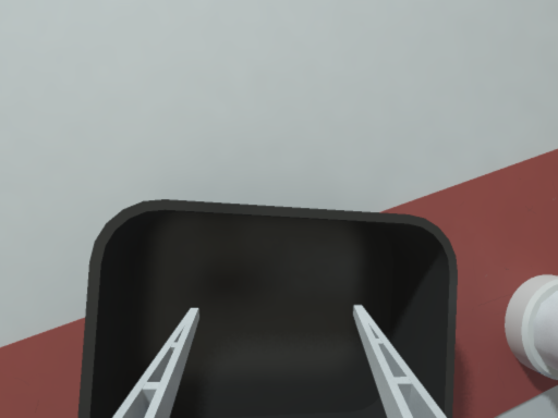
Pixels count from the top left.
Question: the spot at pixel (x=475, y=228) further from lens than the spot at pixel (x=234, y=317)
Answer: yes

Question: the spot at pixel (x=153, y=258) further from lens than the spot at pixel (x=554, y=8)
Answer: no

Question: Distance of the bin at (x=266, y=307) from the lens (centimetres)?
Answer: 25.8

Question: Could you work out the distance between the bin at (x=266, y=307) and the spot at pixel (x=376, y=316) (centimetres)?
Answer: 9.4

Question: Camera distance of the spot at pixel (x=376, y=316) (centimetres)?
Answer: 27.4

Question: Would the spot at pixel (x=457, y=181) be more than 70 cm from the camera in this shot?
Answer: no

